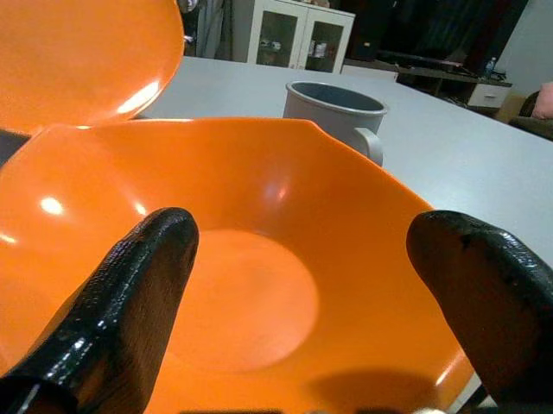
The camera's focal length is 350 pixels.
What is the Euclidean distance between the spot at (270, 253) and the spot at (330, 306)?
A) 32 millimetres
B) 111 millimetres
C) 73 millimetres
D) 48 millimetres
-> D)
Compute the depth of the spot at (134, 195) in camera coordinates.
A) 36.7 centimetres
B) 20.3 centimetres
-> B)
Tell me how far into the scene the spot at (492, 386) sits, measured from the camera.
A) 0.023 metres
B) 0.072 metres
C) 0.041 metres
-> B)
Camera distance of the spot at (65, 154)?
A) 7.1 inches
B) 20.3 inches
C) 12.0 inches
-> A)
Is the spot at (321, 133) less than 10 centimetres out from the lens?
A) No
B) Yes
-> A)
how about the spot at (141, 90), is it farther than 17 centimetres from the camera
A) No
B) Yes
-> B)
